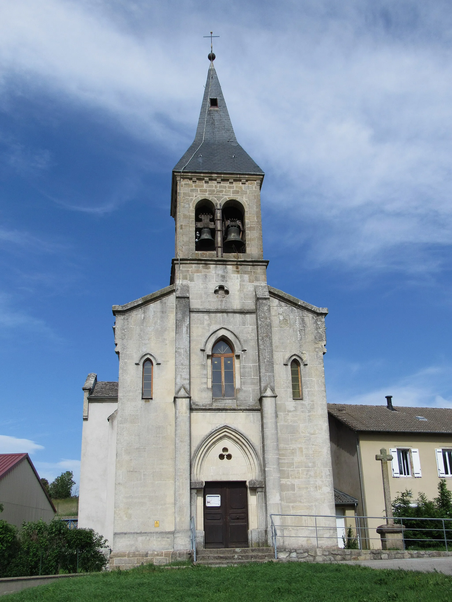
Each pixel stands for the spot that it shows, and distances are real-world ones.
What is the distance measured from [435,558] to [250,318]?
367 inches

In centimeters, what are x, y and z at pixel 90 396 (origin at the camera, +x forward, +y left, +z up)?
(2497, 590, -415)

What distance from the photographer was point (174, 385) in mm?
18875

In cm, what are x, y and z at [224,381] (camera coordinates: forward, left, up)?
(1944, 5, -273)

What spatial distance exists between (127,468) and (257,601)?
28.2 feet

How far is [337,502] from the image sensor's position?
2431 cm

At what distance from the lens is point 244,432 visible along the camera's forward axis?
733 inches

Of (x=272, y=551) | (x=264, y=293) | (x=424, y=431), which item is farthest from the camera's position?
(x=424, y=431)

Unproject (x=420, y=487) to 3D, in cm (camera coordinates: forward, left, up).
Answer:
(2611, -889, -853)

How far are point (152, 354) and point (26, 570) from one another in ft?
24.1

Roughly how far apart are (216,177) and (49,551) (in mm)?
14145

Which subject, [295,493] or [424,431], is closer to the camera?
[295,493]

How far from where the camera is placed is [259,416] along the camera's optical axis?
62.0ft

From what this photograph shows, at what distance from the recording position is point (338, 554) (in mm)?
16391

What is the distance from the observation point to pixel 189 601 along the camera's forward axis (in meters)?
10.2

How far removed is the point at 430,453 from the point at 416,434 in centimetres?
106

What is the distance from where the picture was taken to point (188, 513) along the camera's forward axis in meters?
17.2

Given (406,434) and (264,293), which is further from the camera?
(406,434)

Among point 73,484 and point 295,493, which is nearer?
point 295,493

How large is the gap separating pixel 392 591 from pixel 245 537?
8254 millimetres

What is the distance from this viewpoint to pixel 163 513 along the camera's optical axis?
17547mm

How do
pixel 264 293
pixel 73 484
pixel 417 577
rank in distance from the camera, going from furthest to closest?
1. pixel 73 484
2. pixel 264 293
3. pixel 417 577

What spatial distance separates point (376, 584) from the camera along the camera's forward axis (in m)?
11.0
